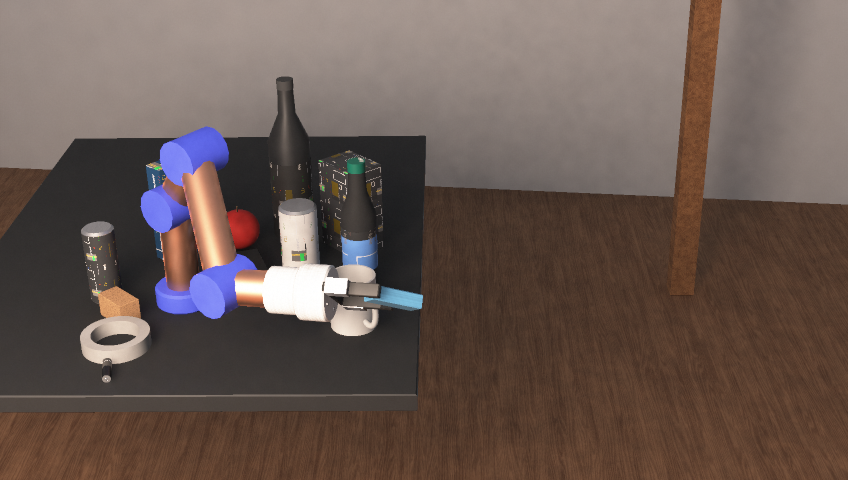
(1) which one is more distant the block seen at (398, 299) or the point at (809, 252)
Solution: point at (809, 252)
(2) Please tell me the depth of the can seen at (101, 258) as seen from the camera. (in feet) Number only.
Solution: 6.5
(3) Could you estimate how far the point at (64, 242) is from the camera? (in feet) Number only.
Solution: 7.4
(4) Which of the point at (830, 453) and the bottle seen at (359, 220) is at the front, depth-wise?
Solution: bottle seen at (359, 220)
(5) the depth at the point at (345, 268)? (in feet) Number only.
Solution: 6.4
